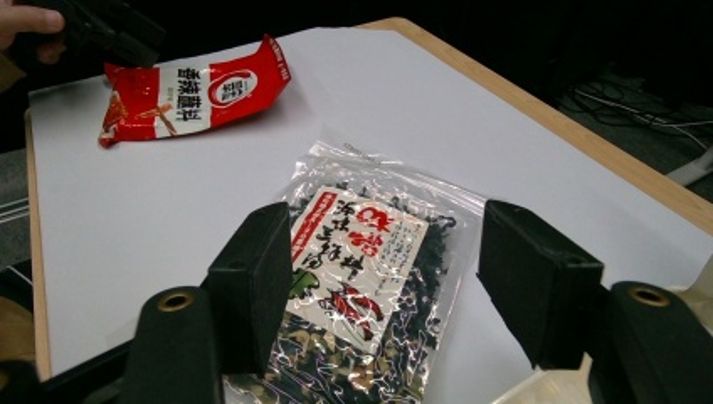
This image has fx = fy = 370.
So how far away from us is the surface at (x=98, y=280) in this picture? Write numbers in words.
two hundred eighty-one millimetres
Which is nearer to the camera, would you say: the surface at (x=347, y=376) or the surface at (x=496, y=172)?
the surface at (x=347, y=376)
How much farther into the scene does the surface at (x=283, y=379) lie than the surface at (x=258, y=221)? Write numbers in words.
one hundred twenty-six millimetres
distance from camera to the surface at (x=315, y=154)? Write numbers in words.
three hundred seventy-five millimetres
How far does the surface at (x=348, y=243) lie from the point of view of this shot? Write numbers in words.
two hundred eighty millimetres
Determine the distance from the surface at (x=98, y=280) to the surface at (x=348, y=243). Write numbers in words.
one hundred ninety-six millimetres
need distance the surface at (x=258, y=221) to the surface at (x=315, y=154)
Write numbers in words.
two hundred ninety-four millimetres
